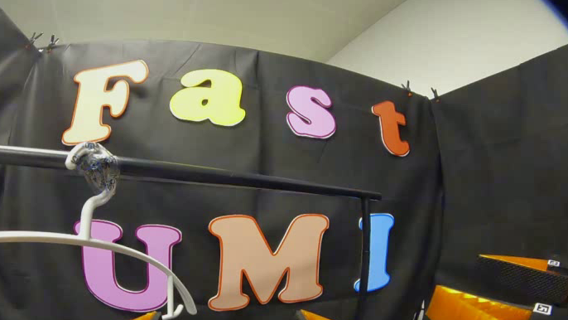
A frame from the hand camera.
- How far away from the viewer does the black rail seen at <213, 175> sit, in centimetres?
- around 25.2 cm
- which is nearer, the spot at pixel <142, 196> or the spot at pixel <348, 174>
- the spot at pixel <142, 196>
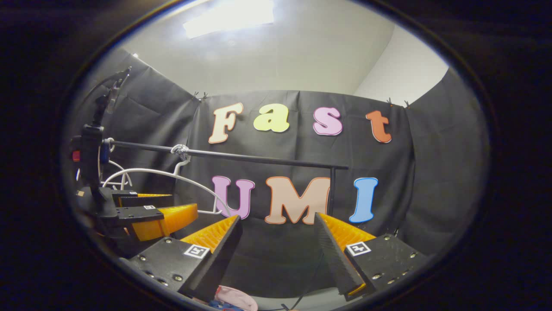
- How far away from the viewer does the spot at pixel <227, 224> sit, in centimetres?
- around 11.9 cm
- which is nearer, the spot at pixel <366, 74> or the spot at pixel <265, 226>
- the spot at pixel <265, 226>
